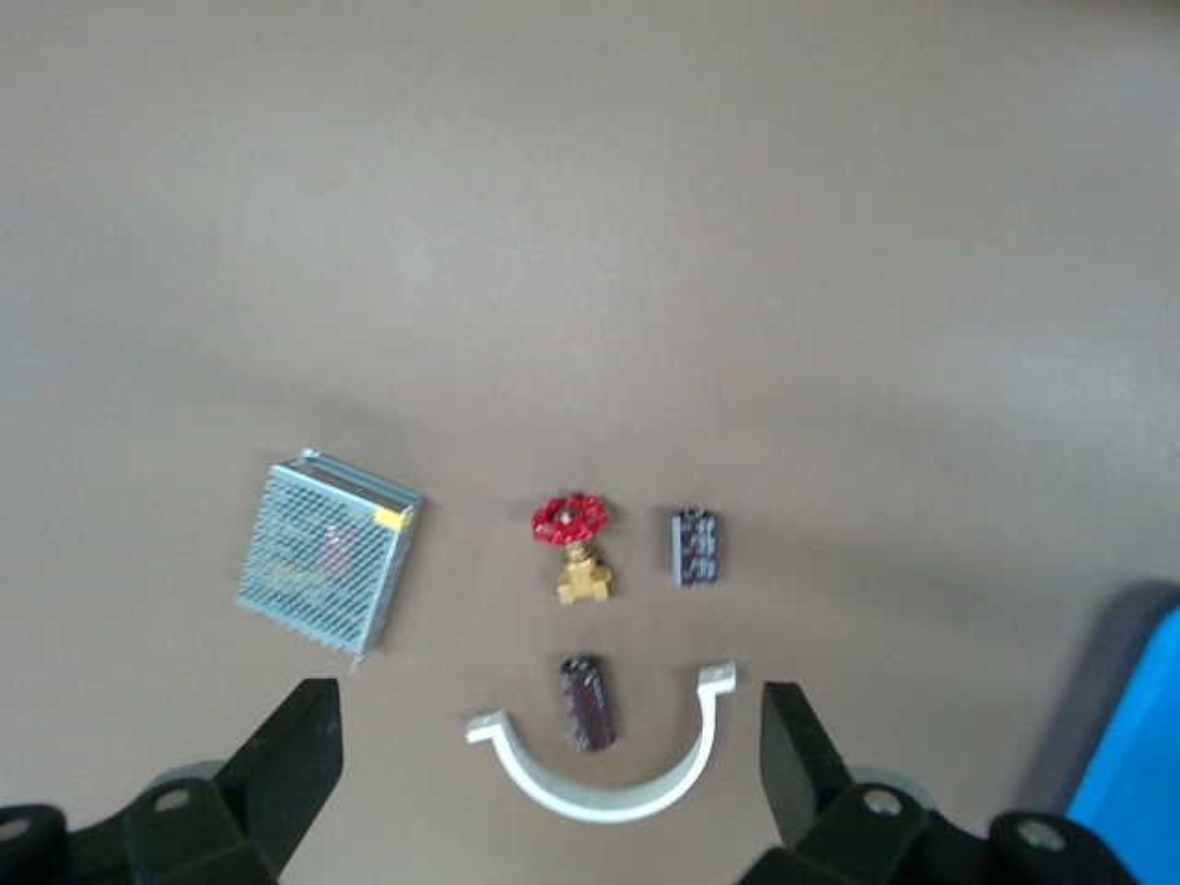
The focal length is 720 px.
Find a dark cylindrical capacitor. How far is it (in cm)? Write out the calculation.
Position in the image: (587, 708)
Edge pixels: (576, 657), (597, 749)
Span in pixels = √((597 − 576)² + (749 − 657)²) = 94 px
True span ≈ 6.7 cm
Depth = focal length × true span ÷ span in pixels = 720 × 6.7 ÷ 94 = 51.3 cm
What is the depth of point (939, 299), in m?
0.454
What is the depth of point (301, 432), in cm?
52.6
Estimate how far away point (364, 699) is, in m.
0.554
